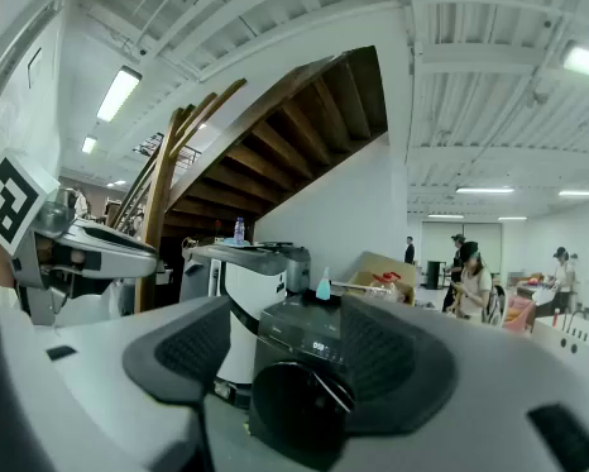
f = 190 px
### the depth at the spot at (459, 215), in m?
Close to 5.182 m.

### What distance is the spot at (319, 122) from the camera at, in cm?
About 149.7 cm from the camera.

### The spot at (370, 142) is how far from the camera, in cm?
It's about 194.5 cm away.

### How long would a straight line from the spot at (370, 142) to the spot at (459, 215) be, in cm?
Around 557.4 cm, point to point.

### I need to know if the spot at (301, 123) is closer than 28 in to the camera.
No.

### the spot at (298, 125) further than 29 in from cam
Yes.

